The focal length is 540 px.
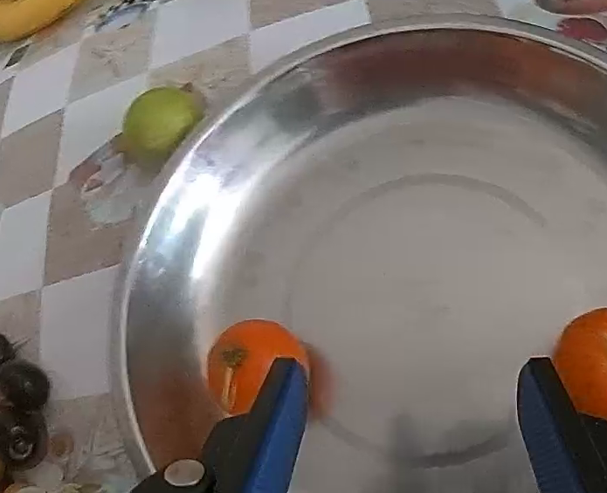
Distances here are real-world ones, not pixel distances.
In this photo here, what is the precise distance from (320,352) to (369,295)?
0.029 meters

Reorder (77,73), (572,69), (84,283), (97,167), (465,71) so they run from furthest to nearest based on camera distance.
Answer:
(77,73)
(97,167)
(84,283)
(465,71)
(572,69)

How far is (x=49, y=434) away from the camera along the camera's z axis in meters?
0.228

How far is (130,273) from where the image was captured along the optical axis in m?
0.204

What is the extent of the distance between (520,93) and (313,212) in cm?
9.9

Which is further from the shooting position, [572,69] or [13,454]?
[13,454]

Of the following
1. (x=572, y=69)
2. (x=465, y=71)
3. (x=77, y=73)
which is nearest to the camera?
(x=572, y=69)

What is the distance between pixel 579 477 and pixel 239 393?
12.0 cm

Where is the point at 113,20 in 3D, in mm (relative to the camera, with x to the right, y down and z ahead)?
(-140, -155, 338)

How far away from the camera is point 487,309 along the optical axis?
0.603ft

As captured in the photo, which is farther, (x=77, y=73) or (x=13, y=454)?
(x=77, y=73)

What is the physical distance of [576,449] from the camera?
0.076 metres

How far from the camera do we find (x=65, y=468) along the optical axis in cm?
21.9

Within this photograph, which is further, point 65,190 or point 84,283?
point 65,190

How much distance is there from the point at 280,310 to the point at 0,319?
0.575 feet

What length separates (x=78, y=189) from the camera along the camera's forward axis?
0.281 meters

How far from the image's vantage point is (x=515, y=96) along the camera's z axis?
0.202 m

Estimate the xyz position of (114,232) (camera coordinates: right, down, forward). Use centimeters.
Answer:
(-9.6, -0.7, 25.9)

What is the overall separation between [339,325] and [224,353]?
47 mm

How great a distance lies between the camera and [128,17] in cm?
33.3

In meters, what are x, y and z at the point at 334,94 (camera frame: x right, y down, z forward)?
(0.012, -0.065, 0.225)

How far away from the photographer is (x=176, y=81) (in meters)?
0.287

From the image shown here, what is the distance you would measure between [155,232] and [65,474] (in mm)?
123
